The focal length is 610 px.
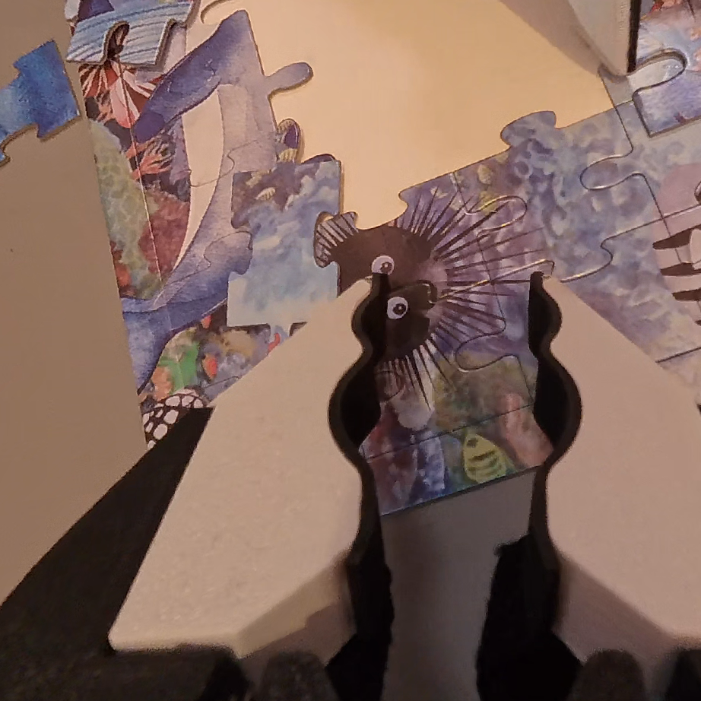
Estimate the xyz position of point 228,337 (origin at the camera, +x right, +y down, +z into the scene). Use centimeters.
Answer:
(-3.3, -0.4, 18.8)

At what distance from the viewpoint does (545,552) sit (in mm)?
72

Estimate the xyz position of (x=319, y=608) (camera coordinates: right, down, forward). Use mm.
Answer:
(-3, 28, 69)

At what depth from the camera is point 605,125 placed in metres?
0.156

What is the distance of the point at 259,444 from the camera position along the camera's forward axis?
3.52 inches

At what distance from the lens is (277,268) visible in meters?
0.184

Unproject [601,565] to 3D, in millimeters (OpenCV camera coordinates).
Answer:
(29, 25, 66)

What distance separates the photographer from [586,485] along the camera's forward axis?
0.076m

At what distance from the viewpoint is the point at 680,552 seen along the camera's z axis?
66mm

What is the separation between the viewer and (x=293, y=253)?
0.183m

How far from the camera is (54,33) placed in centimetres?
23.5

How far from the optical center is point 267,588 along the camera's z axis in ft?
0.229
